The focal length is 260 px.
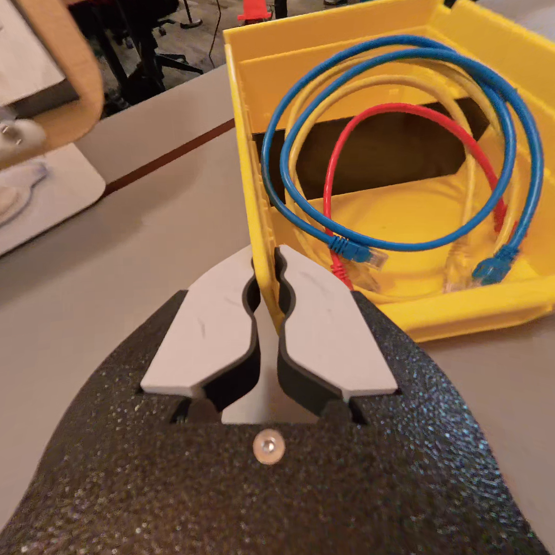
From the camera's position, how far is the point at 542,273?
19.0 cm

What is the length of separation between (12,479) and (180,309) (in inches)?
7.44

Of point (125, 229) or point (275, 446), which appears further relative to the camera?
point (125, 229)

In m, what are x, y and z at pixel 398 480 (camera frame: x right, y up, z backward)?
(0.021, -0.035, -0.047)

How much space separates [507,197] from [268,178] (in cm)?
17.6

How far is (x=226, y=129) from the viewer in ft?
1.11

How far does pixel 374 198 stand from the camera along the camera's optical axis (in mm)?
245

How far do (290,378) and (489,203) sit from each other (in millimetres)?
180

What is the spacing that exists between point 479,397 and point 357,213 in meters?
0.16

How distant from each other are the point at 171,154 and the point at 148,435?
13.59 inches

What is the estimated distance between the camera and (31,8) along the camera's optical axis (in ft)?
0.53

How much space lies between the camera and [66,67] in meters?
0.18

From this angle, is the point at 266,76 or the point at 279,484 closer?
the point at 279,484

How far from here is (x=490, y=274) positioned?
169 millimetres

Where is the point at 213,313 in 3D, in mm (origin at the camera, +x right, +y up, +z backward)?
(-21, -11, -84)

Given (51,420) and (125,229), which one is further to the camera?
(125,229)

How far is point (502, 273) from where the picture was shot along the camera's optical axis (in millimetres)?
168

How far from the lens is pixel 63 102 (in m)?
0.18

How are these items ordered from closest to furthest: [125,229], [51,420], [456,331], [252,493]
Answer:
1. [252,493]
2. [456,331]
3. [51,420]
4. [125,229]

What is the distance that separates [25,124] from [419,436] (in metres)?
0.27

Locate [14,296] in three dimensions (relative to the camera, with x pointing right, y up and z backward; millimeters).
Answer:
(-239, -17, -228)

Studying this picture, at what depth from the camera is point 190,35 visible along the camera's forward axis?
2509 mm

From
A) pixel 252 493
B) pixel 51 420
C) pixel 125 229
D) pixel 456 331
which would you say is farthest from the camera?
pixel 125 229
